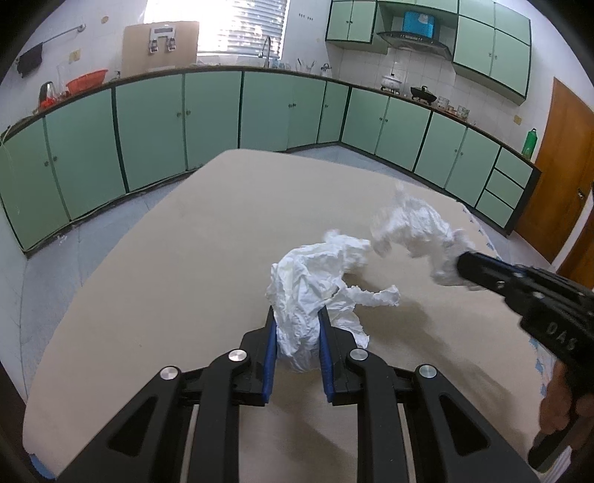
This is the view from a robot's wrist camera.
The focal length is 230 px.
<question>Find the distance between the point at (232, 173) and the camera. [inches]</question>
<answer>13.4 in</answer>
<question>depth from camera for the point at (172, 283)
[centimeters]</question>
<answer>17.4 cm</answer>
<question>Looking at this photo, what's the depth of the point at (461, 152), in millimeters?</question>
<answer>1505 mm</answer>
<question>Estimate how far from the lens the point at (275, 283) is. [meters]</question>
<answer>0.110 m</answer>
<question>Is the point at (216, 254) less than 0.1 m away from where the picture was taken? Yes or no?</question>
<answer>no</answer>
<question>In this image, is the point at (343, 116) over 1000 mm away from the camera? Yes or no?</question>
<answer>yes</answer>
